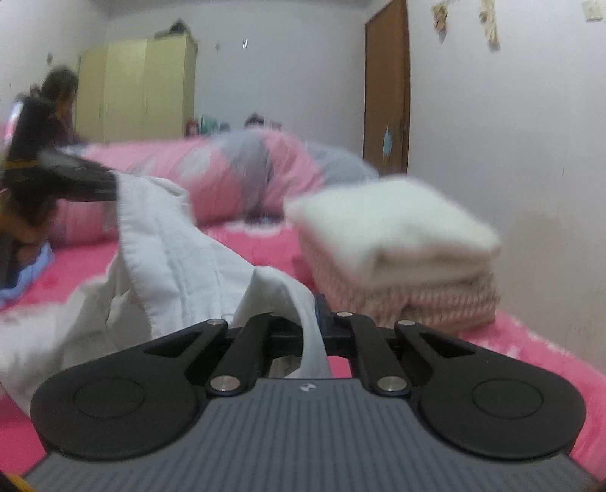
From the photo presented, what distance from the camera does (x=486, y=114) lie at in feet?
3.457

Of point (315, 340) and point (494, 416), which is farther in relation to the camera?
point (315, 340)

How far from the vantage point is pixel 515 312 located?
3.149ft

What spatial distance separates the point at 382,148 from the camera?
2108 mm

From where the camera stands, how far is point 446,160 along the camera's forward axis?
1.413 metres

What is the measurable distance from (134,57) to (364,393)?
245.3cm

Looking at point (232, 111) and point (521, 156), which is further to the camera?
point (232, 111)

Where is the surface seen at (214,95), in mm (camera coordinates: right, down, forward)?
(-819, -1229, 2158)

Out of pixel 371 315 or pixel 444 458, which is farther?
pixel 371 315

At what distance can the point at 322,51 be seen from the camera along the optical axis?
218.7 cm

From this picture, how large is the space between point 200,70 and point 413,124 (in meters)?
1.824

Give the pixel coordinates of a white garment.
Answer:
[166, 242]

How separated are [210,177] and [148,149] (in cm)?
23.2

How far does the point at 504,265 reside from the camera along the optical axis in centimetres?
104.2

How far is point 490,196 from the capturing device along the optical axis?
1.106m

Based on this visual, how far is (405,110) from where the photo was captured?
174.7 centimetres

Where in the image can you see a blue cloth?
[26,272]

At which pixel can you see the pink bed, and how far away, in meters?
(265, 246), 0.645 meters

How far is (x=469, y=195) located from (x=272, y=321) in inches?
56.80

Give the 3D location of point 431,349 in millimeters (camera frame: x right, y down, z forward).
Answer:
(33, 31, 67)
